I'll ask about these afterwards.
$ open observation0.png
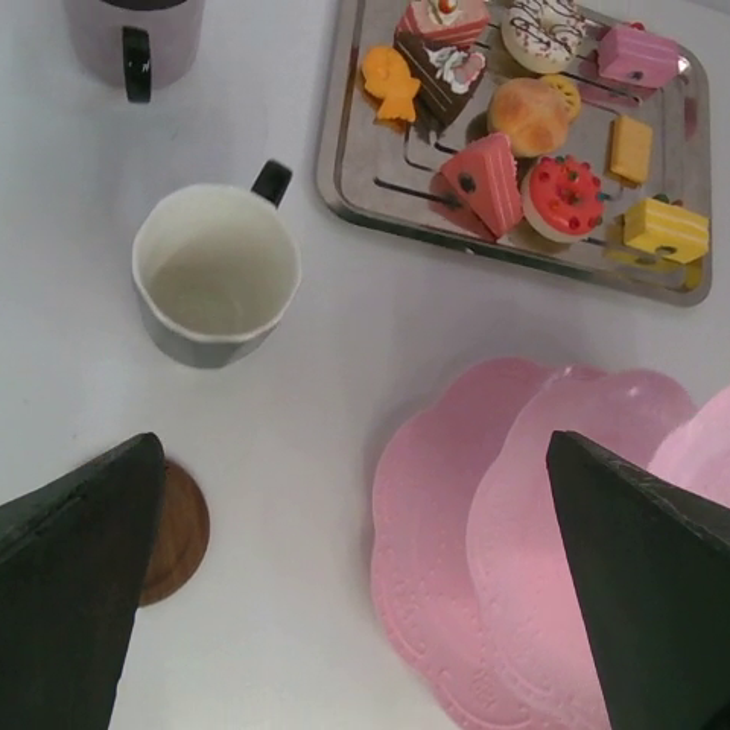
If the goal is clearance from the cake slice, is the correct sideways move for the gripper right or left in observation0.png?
left
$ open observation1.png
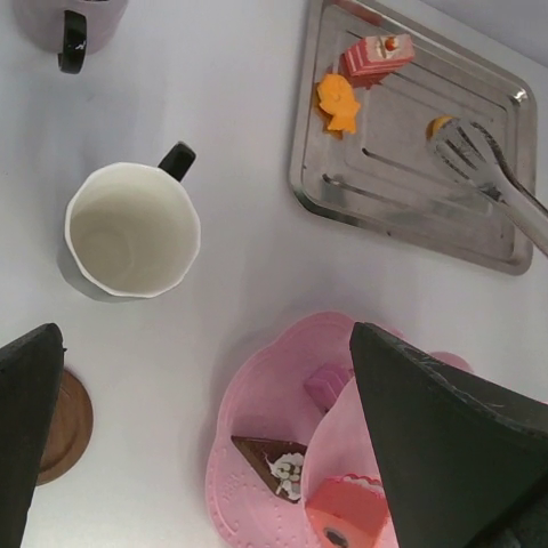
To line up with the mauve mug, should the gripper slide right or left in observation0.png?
left
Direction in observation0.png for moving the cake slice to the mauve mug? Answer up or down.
up
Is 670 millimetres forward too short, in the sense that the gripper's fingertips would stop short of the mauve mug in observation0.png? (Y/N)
N
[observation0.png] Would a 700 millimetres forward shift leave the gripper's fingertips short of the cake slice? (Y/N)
N
